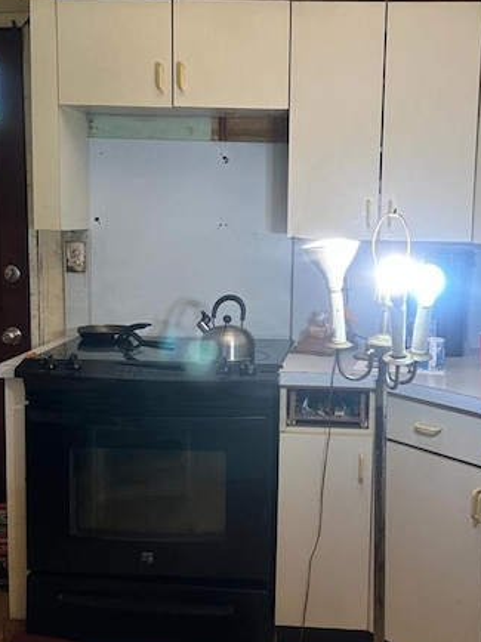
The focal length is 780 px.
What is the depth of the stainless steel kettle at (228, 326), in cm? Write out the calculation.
Opposite edges: (227, 293), (226, 365)
Physical span ≈ 23.2 cm
Span in the image = √((227 - 226)² + (365 - 293)²) = 72 px
Depth = focal length × physical span / span in the image = 780 × 23.2 / 72 = 251.3 cm
